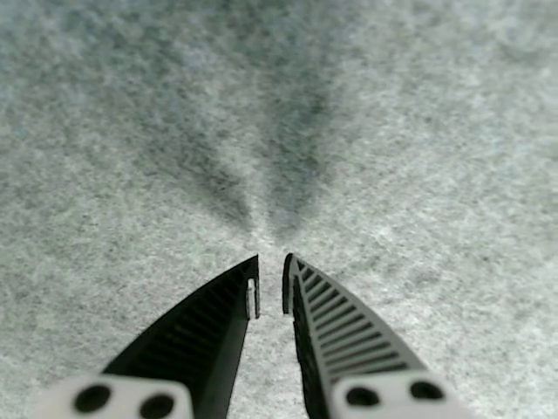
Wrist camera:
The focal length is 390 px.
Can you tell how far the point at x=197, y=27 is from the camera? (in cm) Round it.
Around 10 cm.

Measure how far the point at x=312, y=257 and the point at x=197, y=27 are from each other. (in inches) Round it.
Close to 3 in.

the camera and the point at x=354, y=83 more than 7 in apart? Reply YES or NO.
NO

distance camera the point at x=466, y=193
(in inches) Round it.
I'd say 5 in.

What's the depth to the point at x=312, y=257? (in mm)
131 mm, roughly.

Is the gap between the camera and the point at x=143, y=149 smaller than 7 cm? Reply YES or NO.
NO

